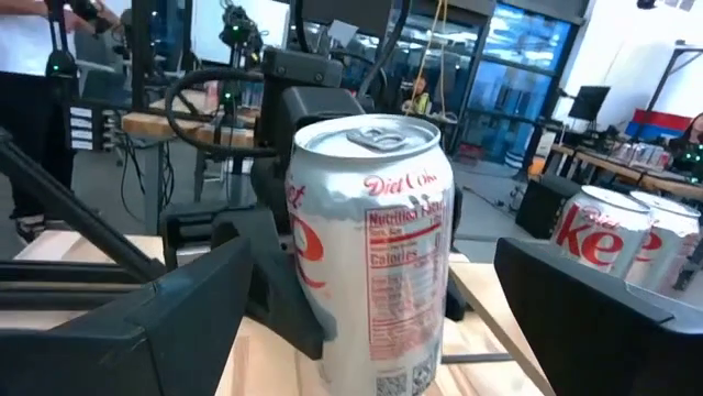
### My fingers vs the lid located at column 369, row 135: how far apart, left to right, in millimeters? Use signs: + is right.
-3

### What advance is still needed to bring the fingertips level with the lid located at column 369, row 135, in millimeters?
38

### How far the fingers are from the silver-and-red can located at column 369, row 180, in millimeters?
24

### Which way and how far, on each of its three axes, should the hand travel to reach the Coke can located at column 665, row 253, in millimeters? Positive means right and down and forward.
[272, 105, 181]

